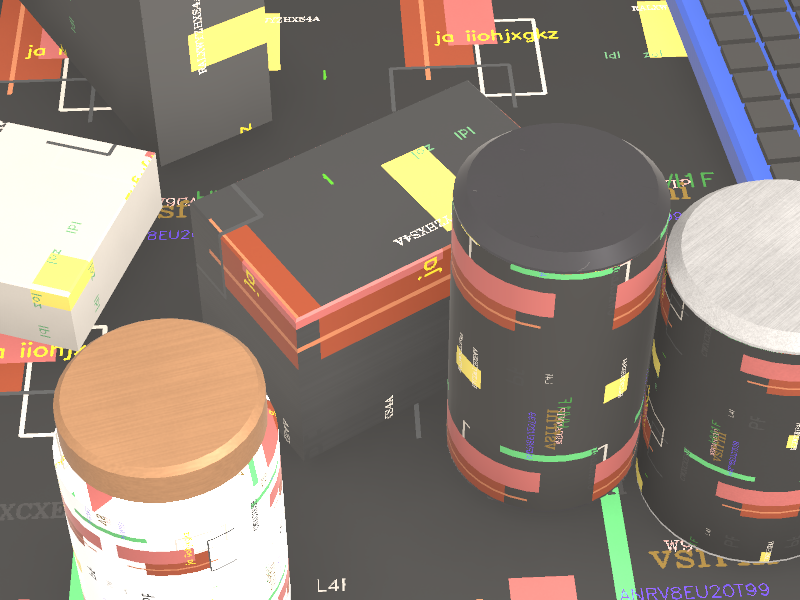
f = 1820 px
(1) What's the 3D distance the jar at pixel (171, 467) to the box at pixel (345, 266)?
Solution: ~126 mm
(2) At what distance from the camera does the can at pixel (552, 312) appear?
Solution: About 542 mm.
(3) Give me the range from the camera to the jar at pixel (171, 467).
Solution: I'd say 493 mm.
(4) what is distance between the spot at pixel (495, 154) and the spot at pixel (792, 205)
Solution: About 93 mm.
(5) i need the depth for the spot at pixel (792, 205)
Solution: Estimated at 561 mm.
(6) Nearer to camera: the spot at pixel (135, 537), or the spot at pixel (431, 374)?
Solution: The spot at pixel (135, 537) is nearer.
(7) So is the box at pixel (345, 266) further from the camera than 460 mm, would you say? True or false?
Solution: true
